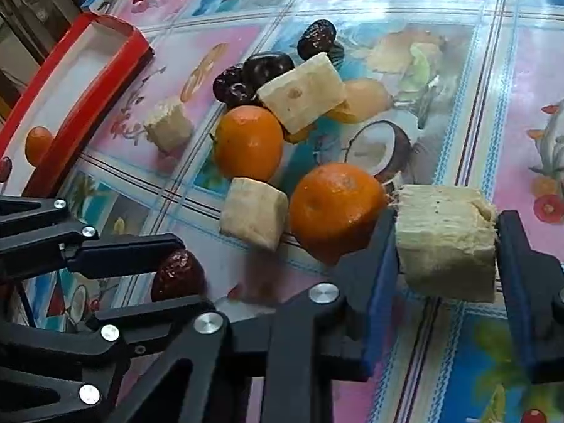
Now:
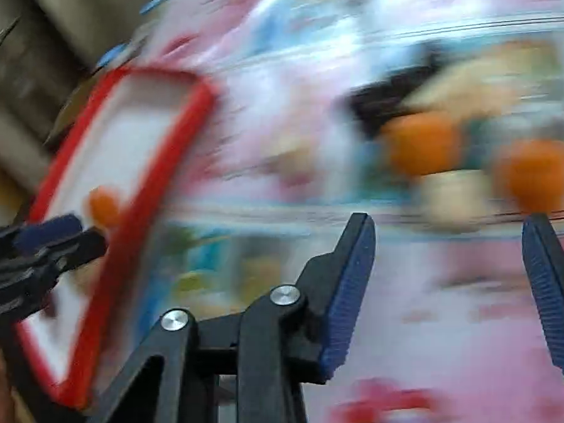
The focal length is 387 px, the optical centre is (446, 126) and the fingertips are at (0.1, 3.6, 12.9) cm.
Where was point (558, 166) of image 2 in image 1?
[336, 203]
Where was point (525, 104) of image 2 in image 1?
[396, 112]
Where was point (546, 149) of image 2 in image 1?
[339, 177]
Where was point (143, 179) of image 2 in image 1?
[65, 126]
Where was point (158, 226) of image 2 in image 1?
[73, 172]
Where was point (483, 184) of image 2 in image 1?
[277, 202]
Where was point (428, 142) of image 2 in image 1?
[241, 142]
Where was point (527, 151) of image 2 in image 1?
[321, 175]
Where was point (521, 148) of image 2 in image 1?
[325, 169]
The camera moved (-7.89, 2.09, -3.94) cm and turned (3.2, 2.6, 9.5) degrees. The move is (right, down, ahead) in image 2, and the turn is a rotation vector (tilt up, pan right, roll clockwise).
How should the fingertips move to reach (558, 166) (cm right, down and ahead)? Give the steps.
Same point in image 1: (336, 203)
Lens distortion: small
Without the rotation = (336, 203) rotated by (-3.2, -2.6, -9.5) degrees = (332, 246)
Disparity in x = 332 - 558 = -226 px
Pixels from centre = 332 - 446 = -114 px
Depth = (focal length * move right - pixels from centre * move ahead) / disparity = (387 * (-7.89) - (-114) * (-3.94)) / (-226) = (-3053.43 - 449.16) / (-226) = -3502.59 / (-226) = 15.5 cm
Right of the camera = (x - centre x) * depth / focal length = (558 - 446) * 15.5 / 387 = 4.5 cm
Down from the camera = (y - centre y) * depth / focal length = (166 - 126) * 15.5 / 387 = 1.6 cm
Offset = (right, down, depth) - fingertips = (4.5, 1.6, 15.5) - (0.1, 3.6, 12.9) = (4.4, -2.0, 2.6) cm
Would closing now pinch that exact spot? no
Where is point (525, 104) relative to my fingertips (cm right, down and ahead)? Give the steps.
Same point in image 1: (396, 112)
Lens distortion: small
Without the rotation = (396, 112) rotated by (-3.2, -2.6, -9.5) degrees = (378, 143)
Disparity in x = 378 - 525 = -147 px
Pixels from centre = 378 - 446 = -68 px
Depth = (focal length * move right - pixels from centre * move ahead) / disparity = (387 * (-7.89) - (-68) * (-3.94)) / (-147) = (-3053.43 - 267.92) / (-147) = -3321.35 / (-147) = 22.6 cm
Right of the camera = (x - centre x) * depth / focal length = (525 - 446) * 22.6 / 387 = 4.6 cm
Down from the camera = (y - centre y) * depth / focal length = (104 - 126) * 22.6 / 387 = -1.3 cm
Offset = (right, down, depth) - fingertips = (4.6, -1.3, 22.6) - (0.1, 3.6, 12.9) = (4.5, -4.9, 9.7) cm
Would closing now pinch that exact spot? no
